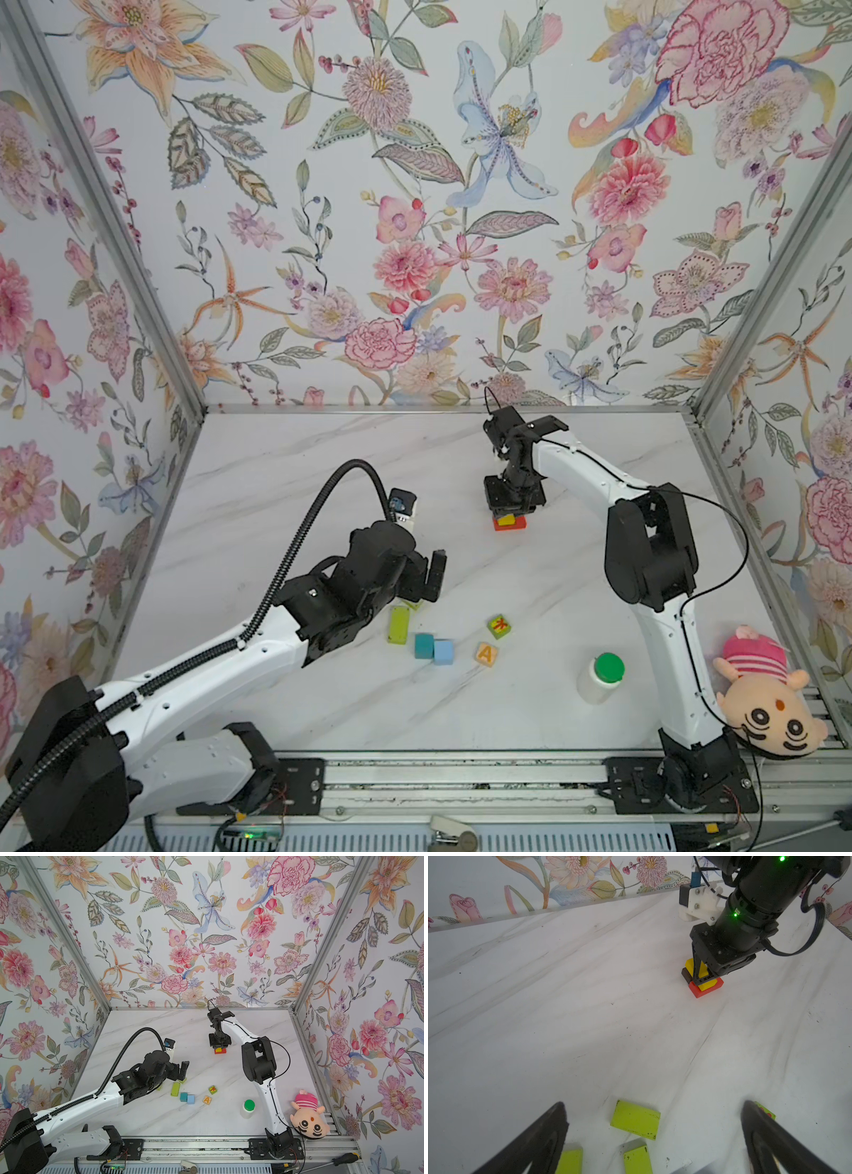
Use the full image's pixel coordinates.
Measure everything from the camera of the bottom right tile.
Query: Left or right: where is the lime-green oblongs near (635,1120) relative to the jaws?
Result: Left.
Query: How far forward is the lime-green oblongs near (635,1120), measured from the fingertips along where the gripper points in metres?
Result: About 0.085 m.
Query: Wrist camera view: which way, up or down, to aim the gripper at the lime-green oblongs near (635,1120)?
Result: Down.
